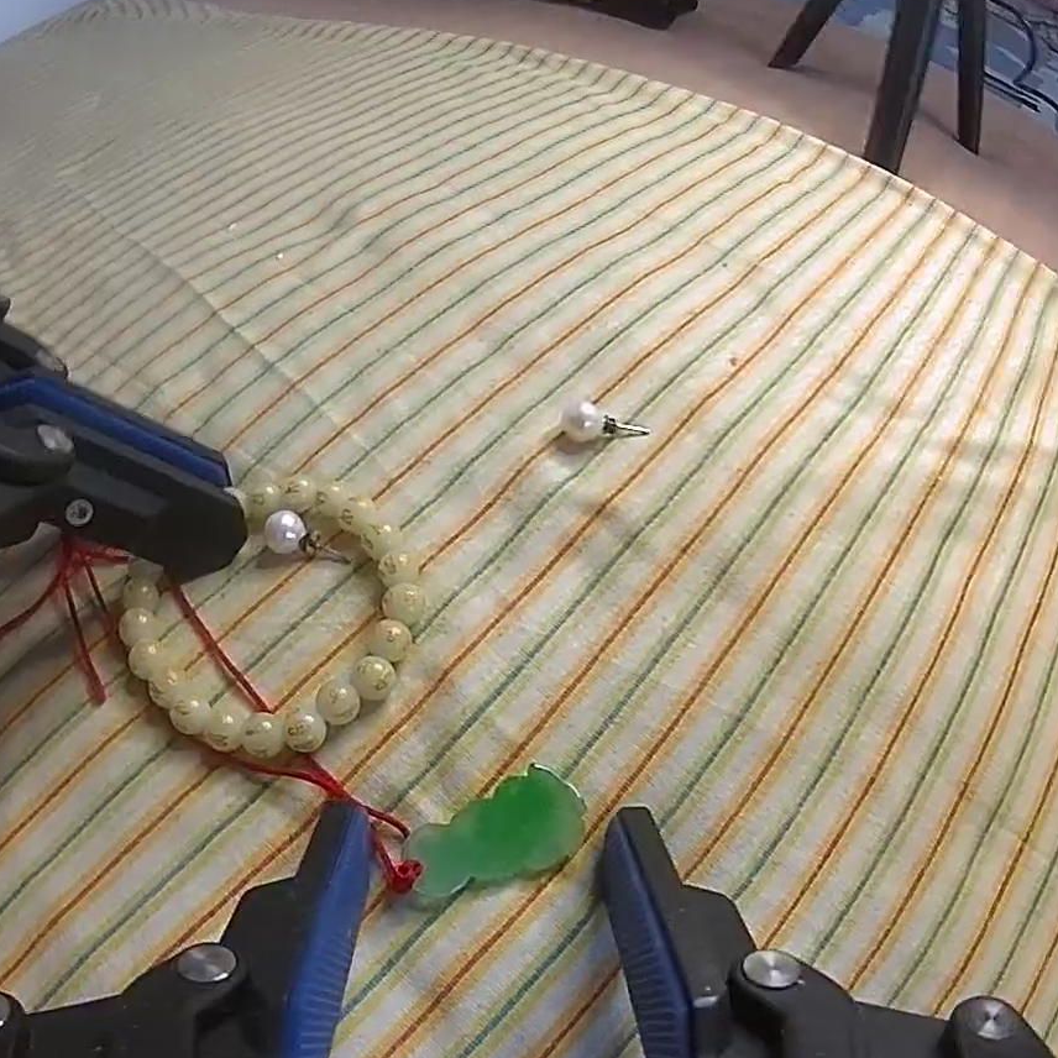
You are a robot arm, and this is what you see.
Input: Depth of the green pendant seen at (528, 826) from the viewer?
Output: About 122 mm from the camera.
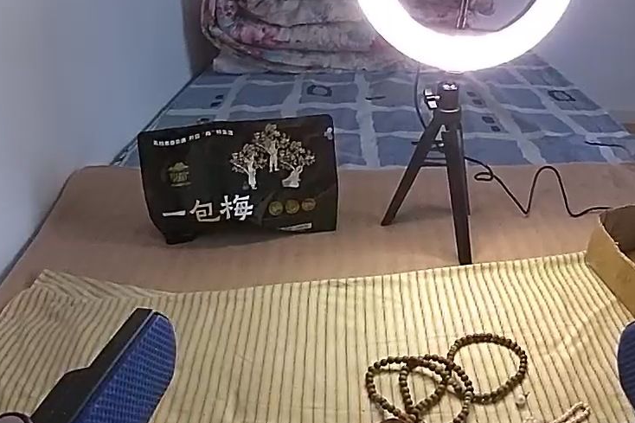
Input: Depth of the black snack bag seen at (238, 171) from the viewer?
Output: About 603 mm from the camera.
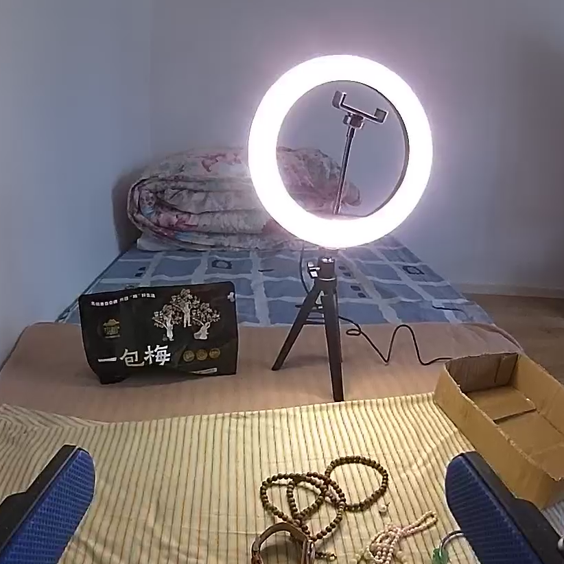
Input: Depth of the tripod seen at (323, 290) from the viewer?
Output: About 594 mm from the camera.
